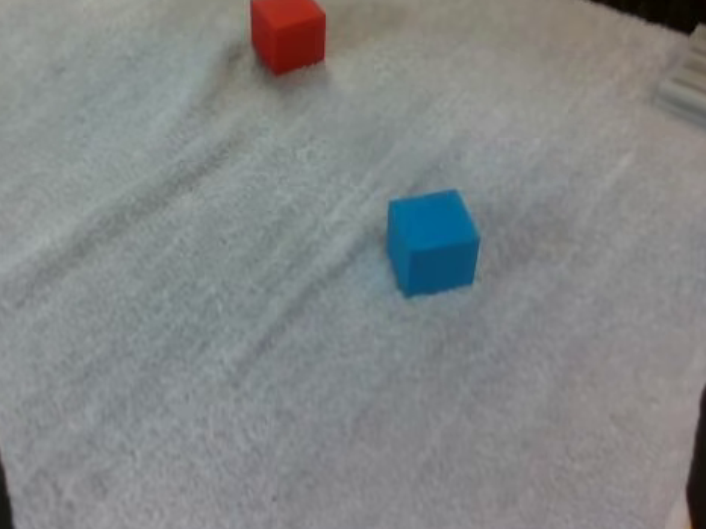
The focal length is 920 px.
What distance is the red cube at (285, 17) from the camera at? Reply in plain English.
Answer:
The red cube at (285, 17) sits 24.3 inches from the camera.
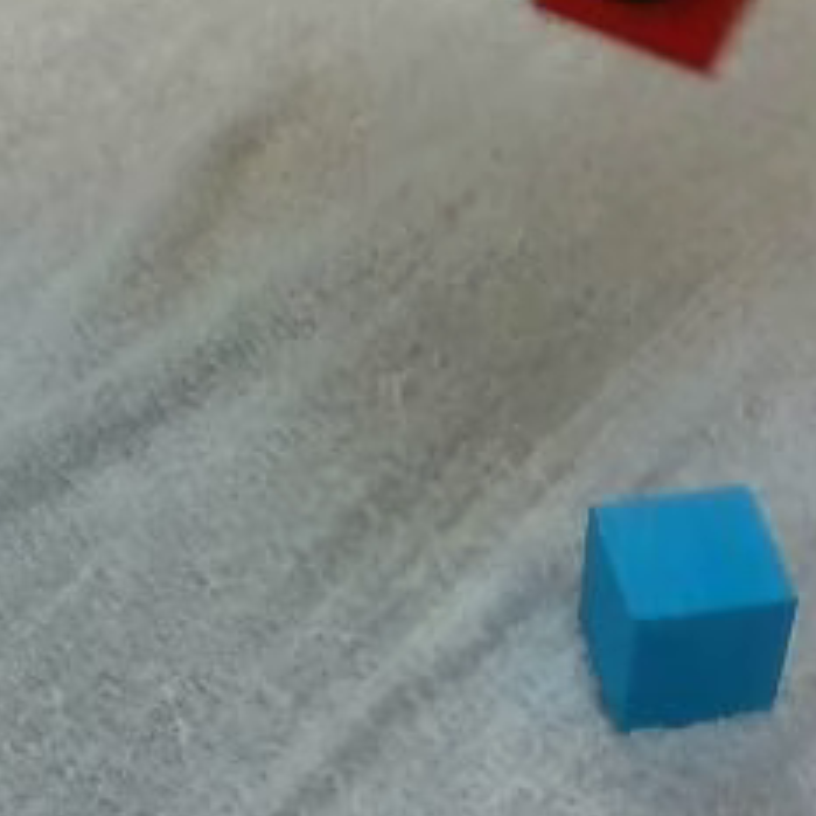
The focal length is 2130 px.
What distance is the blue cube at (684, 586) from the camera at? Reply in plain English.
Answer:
The blue cube at (684, 586) sits 19.2 inches from the camera.
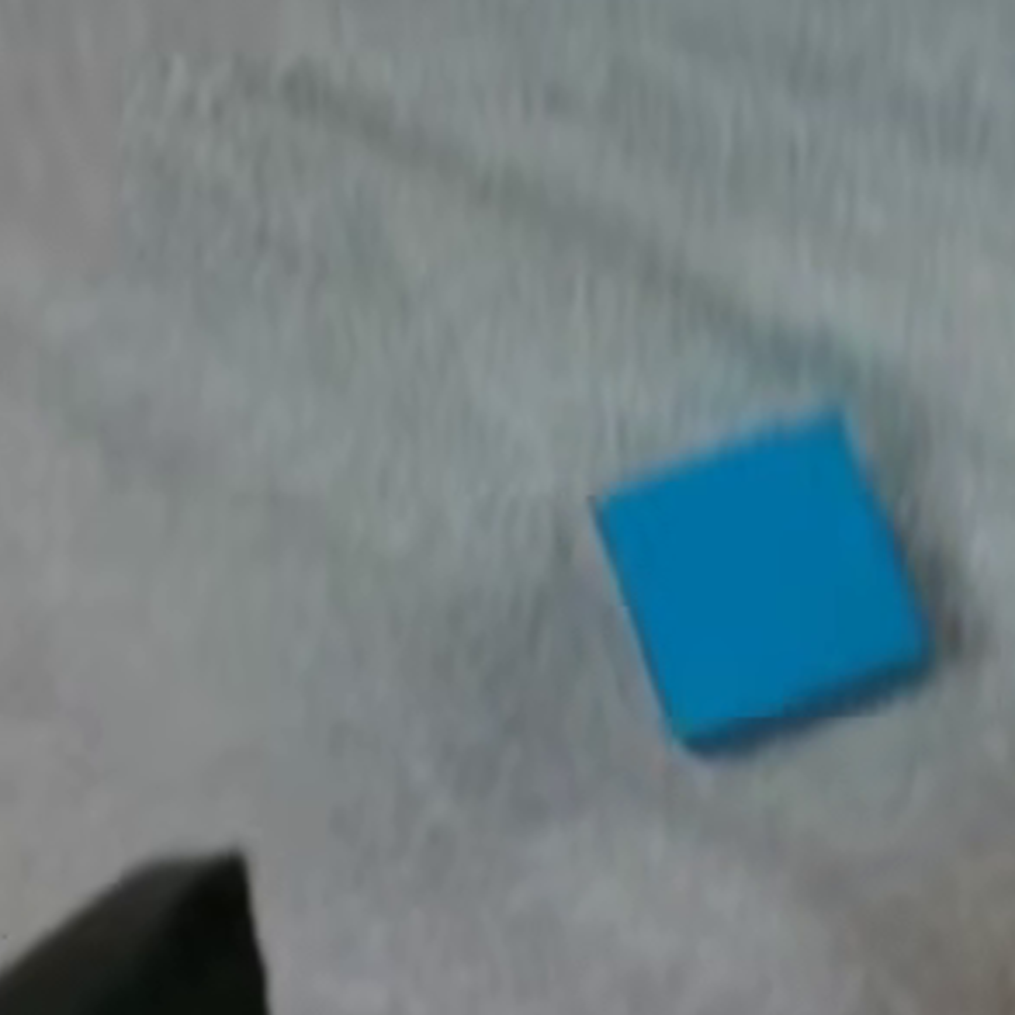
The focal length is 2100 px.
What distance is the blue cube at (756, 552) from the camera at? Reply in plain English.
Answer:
The blue cube at (756, 552) sits 12.2 inches from the camera.
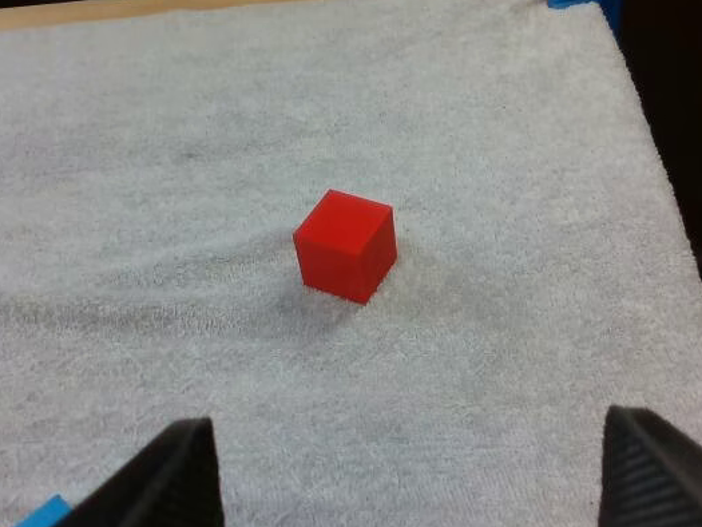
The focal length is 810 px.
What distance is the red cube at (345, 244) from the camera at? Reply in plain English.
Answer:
The red cube at (345, 244) sits 16.3 inches from the camera.
